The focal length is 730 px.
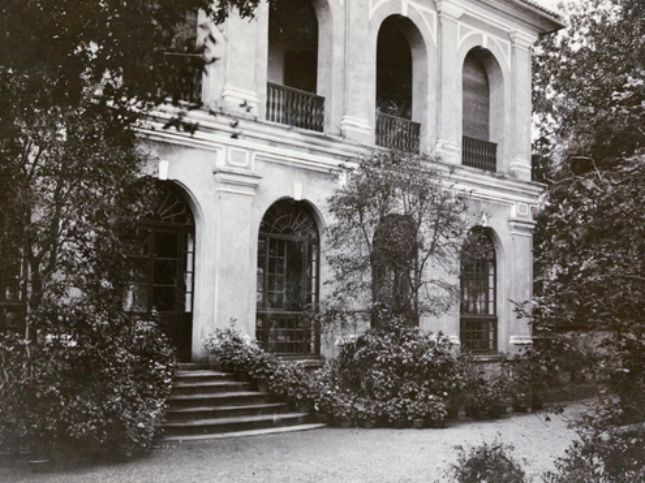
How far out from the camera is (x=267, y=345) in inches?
445

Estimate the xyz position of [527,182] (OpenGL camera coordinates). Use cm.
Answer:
(426, 122, -1537)

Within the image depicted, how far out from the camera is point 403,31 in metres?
13.7

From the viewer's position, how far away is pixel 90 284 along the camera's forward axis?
20.7 ft

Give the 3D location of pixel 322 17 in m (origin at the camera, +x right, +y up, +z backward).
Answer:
(0.00, 3.74, -12.18)

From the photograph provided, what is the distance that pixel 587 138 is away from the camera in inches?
213

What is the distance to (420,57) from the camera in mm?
13683

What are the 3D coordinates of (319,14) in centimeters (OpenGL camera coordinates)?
(-4, 379, -1219)

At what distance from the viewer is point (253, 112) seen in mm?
10908

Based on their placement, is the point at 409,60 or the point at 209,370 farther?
the point at 409,60

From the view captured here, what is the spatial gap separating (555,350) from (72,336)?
4038 mm

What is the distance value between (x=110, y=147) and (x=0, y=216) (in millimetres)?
1160

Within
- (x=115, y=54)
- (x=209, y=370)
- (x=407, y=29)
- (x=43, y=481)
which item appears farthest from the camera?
(x=407, y=29)

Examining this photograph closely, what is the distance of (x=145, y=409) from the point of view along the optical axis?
7229 mm

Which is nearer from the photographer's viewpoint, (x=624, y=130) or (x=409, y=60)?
(x=624, y=130)

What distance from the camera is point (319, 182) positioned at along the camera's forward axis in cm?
1199

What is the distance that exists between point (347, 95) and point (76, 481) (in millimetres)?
8083

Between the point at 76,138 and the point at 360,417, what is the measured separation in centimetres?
570

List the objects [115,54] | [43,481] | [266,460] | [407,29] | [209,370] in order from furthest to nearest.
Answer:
[407,29]
[209,370]
[266,460]
[43,481]
[115,54]

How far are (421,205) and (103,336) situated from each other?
566cm

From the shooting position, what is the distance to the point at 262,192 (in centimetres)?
1121

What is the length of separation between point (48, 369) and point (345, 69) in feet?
25.2
